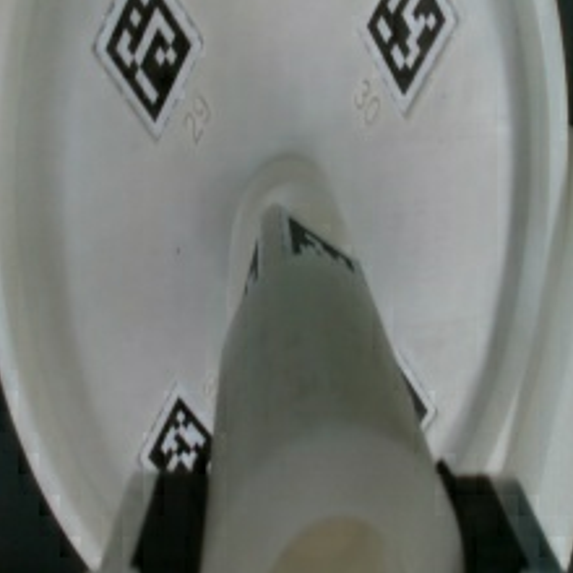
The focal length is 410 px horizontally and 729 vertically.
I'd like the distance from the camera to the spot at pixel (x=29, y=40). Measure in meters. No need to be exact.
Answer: Roughly 0.13 meters
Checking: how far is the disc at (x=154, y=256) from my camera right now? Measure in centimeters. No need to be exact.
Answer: Roughly 15 centimeters
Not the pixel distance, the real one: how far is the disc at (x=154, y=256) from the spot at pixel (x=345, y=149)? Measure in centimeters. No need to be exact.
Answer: Roughly 7 centimeters
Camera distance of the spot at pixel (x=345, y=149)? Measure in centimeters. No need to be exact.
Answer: Roughly 15 centimeters
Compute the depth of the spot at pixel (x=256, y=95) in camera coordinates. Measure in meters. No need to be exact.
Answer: Roughly 0.14 meters
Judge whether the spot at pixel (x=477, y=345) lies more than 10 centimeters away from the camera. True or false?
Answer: True
